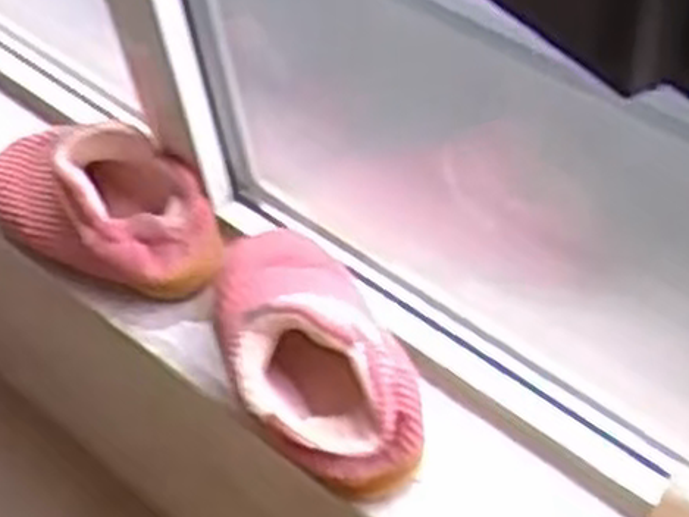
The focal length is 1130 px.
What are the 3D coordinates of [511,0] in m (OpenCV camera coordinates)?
(0.042, -0.065, 0.285)

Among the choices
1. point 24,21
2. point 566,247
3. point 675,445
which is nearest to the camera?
point 675,445

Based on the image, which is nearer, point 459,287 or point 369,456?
point 369,456

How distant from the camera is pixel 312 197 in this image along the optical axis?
1.038 metres

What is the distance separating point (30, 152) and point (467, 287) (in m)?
0.404

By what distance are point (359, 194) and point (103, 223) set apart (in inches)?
8.82

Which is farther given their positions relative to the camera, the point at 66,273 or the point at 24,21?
the point at 24,21

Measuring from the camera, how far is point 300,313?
80.8cm

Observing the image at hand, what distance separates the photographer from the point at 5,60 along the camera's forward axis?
1.198 meters

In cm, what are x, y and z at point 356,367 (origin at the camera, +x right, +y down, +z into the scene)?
(0.9, 7.8, 80.6)

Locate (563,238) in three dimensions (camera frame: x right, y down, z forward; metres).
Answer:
(0.179, -0.016, 0.919)

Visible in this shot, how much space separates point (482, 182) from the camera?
936 mm

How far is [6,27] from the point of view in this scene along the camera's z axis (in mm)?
1187

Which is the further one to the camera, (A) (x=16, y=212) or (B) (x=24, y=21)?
(B) (x=24, y=21)

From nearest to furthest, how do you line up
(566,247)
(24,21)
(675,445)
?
(675,445), (566,247), (24,21)

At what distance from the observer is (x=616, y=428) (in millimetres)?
815

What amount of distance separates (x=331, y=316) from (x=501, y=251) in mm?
189

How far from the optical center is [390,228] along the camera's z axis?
978mm

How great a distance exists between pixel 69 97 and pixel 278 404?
51.1 centimetres

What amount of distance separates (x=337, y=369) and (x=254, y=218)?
0.772 ft

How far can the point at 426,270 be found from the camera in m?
0.966

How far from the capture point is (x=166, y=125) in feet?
3.741

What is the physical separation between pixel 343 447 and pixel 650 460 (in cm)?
22.0
